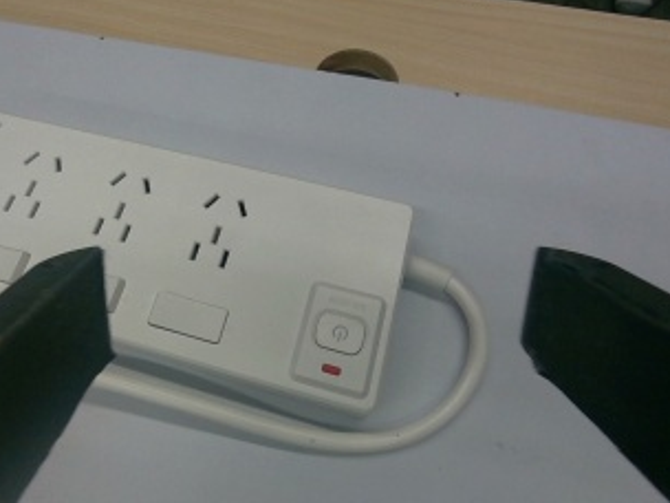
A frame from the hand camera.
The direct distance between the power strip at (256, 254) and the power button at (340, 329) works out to 4.4 cm.
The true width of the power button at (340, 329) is 1.8 cm.
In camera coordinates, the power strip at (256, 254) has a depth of 19.2 cm.
